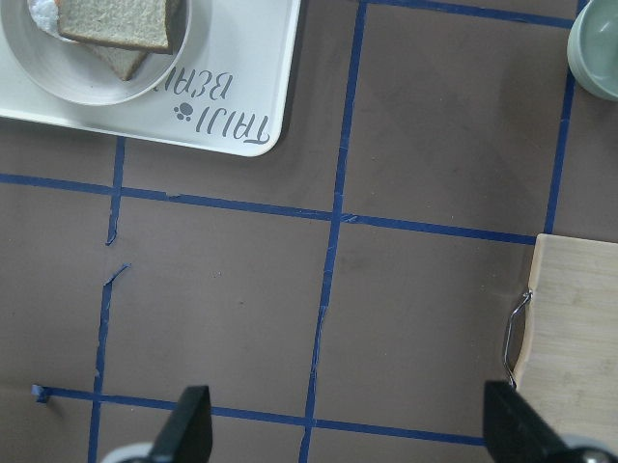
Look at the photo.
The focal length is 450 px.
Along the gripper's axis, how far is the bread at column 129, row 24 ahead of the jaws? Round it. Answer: 31 centimetres
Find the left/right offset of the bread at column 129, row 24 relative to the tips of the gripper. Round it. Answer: left by 19 centimetres
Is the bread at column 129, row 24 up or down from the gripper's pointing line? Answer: up
